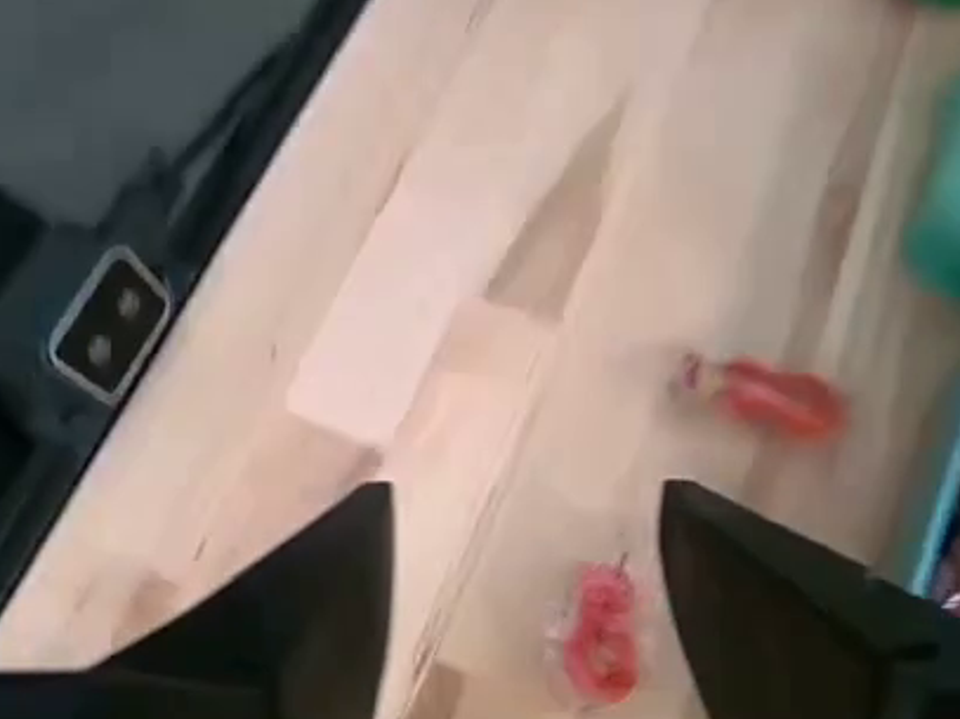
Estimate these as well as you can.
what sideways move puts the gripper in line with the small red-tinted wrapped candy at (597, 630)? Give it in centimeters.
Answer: 3.3 centimetres right
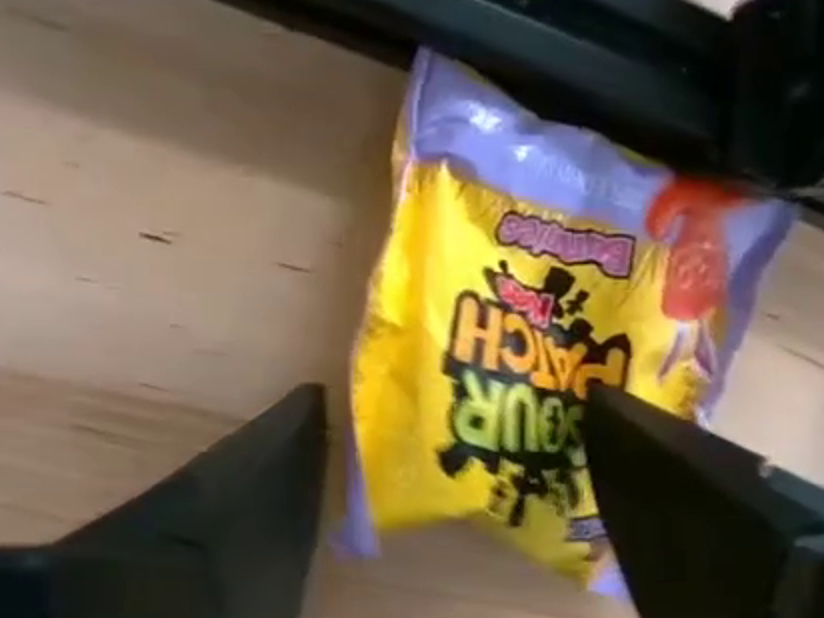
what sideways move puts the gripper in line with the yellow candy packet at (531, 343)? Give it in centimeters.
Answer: 0.9 centimetres right
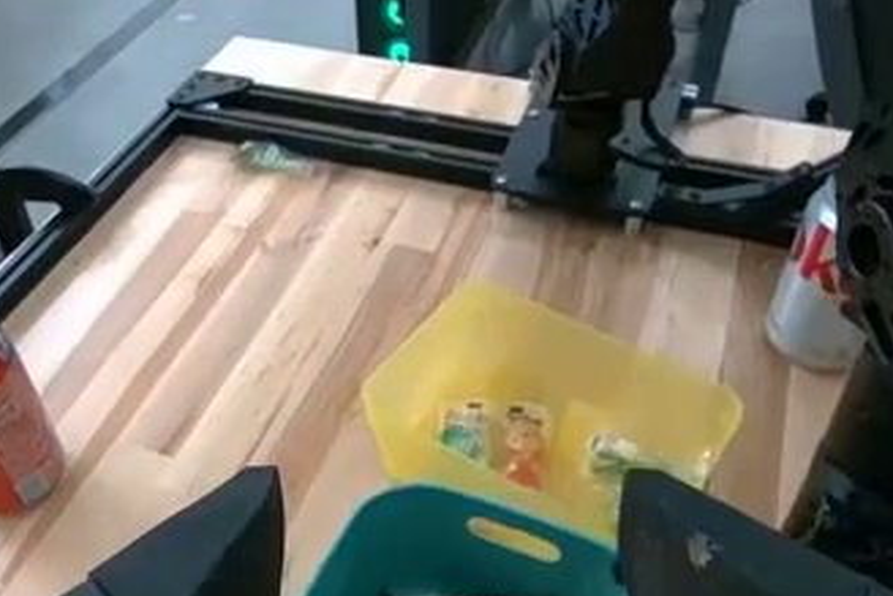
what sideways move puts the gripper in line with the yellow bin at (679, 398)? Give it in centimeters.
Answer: 16.2 centimetres right
